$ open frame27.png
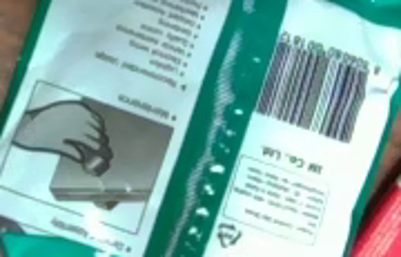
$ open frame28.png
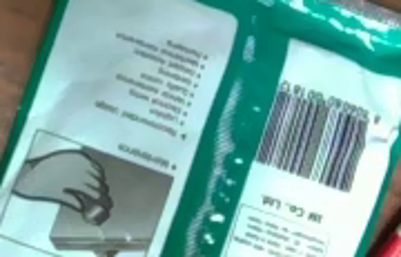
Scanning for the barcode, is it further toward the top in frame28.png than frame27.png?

no

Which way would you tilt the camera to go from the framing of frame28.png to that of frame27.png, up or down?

down

